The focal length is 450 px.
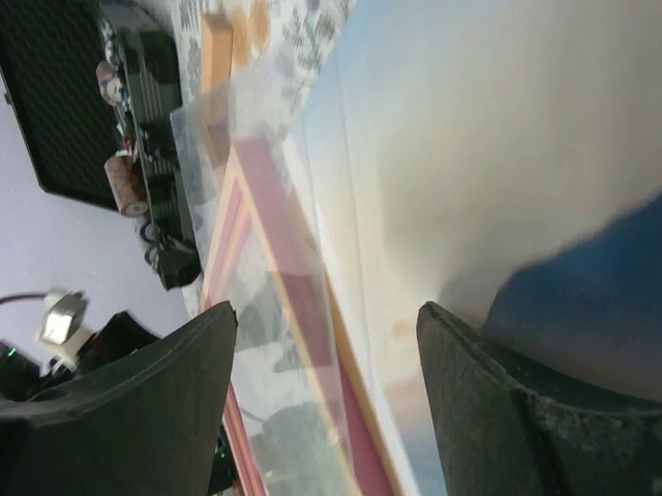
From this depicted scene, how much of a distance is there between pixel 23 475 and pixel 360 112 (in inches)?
5.94

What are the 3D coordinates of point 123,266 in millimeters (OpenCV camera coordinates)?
(-413, 36, 886)

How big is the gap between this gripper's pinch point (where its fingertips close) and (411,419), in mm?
74

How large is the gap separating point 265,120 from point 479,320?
0.629 feet

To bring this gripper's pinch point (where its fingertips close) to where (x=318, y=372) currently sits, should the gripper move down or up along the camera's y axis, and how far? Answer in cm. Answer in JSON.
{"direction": "down", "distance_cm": 4.8}

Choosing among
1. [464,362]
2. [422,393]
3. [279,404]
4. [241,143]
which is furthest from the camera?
[279,404]

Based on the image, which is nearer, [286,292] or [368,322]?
[368,322]

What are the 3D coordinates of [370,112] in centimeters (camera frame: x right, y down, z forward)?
(1.5, -5.0, 16.5)

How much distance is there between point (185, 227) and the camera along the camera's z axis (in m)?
0.51

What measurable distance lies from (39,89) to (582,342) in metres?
0.80

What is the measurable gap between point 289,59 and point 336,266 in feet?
0.35

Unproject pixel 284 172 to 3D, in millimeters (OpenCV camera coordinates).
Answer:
(-27, -44, 262)

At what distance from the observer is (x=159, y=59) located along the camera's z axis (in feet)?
1.46

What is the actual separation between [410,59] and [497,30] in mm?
35

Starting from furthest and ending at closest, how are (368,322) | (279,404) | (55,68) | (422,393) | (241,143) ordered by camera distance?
1. (55,68)
2. (279,404)
3. (241,143)
4. (368,322)
5. (422,393)

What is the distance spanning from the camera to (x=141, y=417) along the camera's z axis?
74mm

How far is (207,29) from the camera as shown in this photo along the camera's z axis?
0.30m

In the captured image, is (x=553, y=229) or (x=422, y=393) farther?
(x=422, y=393)

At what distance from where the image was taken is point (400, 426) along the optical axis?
19.7cm

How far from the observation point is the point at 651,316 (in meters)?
0.09

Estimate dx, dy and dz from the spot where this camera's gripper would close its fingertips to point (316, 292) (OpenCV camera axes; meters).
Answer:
(-0.007, 0.005, 0.101)

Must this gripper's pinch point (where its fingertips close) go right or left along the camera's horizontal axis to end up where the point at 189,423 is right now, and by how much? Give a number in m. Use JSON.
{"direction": "left", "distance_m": 0.029}

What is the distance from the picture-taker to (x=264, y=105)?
27.3 cm

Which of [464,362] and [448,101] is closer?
[464,362]

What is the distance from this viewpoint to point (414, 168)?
0.15 metres

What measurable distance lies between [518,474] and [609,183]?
62 millimetres

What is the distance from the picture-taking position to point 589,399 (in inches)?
2.58
